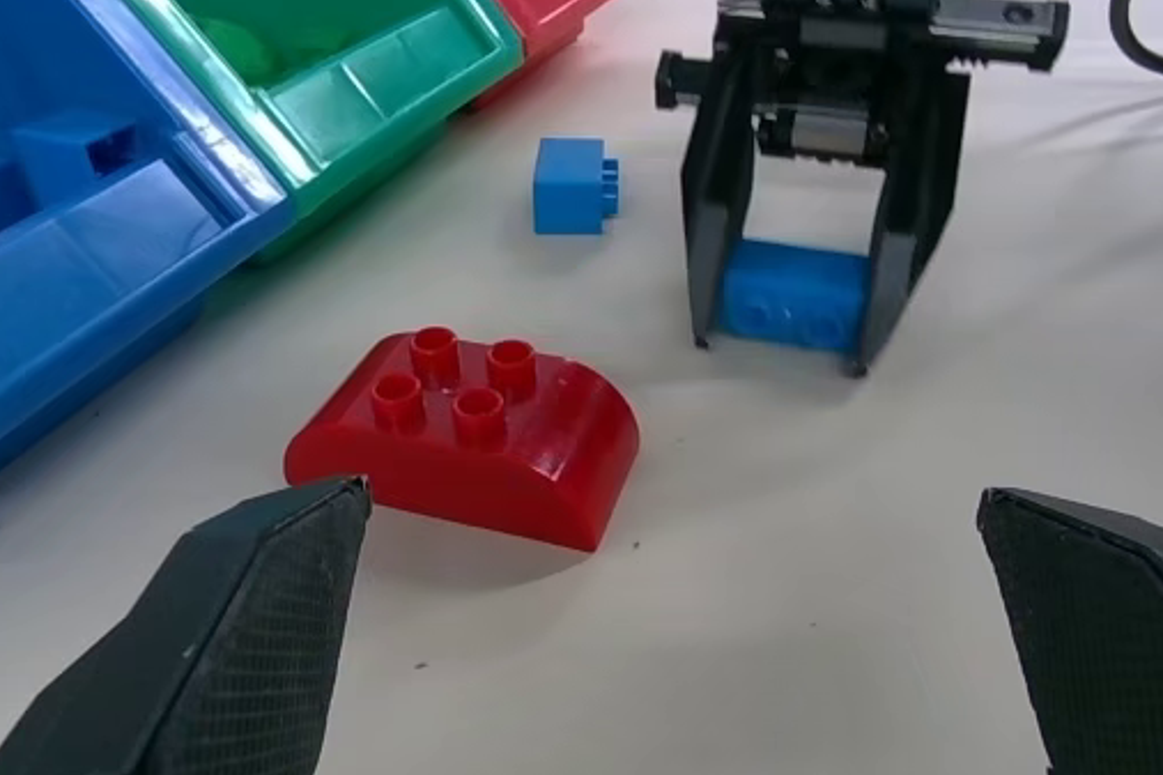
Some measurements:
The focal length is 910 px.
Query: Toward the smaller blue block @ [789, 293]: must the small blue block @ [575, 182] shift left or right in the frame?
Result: right
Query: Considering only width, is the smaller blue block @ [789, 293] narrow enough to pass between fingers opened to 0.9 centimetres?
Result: No
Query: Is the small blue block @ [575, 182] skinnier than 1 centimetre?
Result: No
